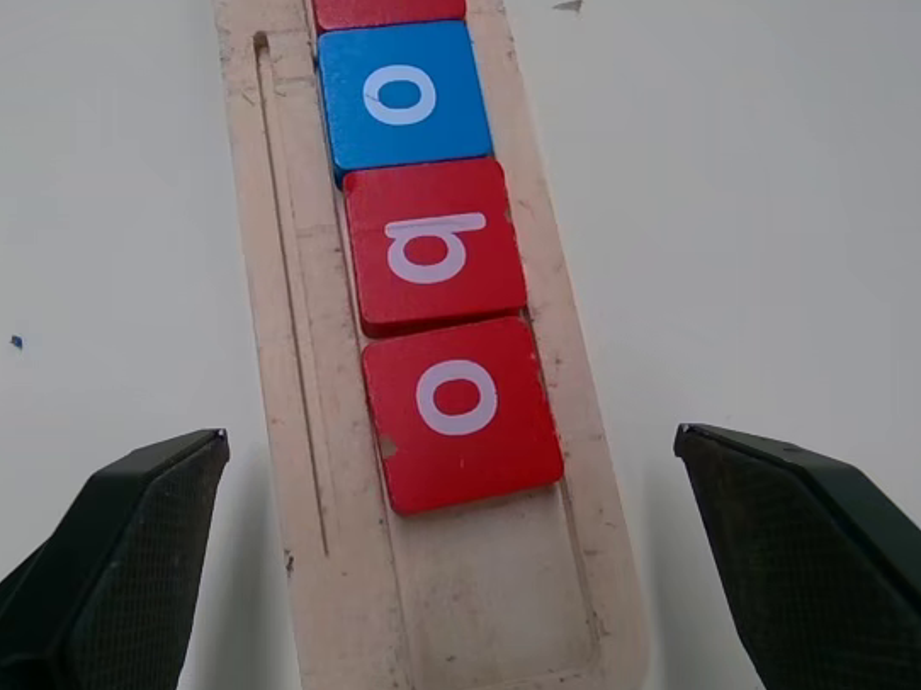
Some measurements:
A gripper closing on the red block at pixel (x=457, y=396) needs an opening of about 1.1 inches.
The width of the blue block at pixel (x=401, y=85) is 1.1 inches.
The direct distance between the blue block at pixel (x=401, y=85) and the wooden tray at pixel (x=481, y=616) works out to 3.6 inches.
